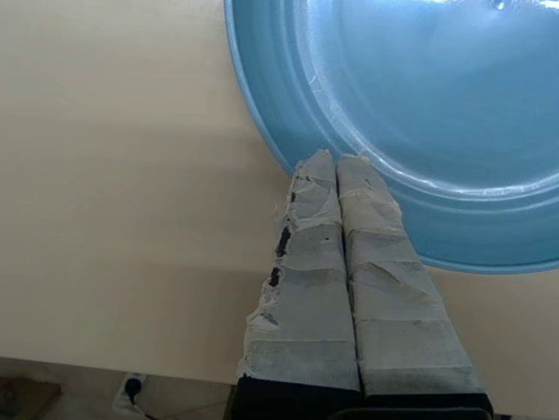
What depth does the camera see pixel (x=520, y=244) at? Roughly is fine.
Answer: roughly 18 centimetres
please estimate depth for pixel (x=175, y=349)
Roughly is fine.
Answer: roughly 23 centimetres
Can you tell me which is farther away, pixel (x=112, y=270) or pixel (x=314, y=121)?
Answer: pixel (x=112, y=270)
